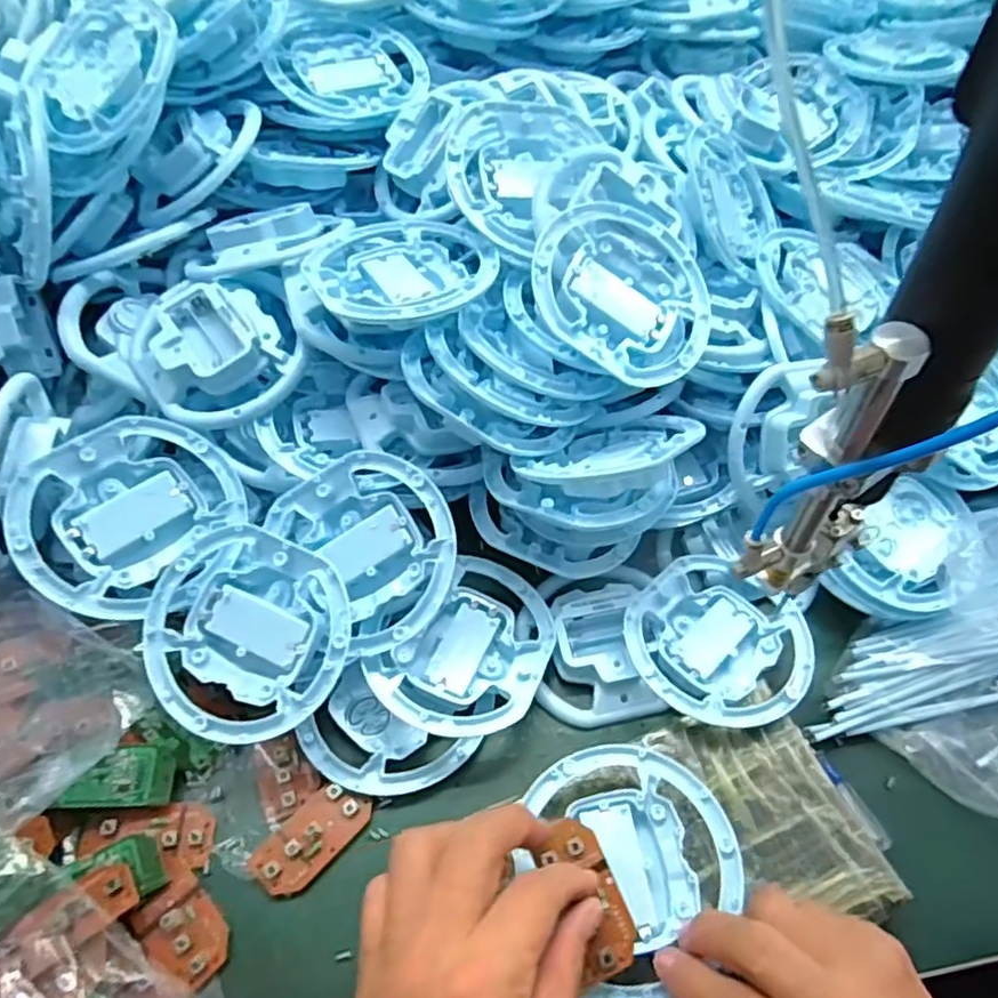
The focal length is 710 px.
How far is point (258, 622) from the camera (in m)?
0.353
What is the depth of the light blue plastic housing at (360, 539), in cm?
38.1
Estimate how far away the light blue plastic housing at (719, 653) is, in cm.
40.9
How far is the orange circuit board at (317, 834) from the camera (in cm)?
35.2
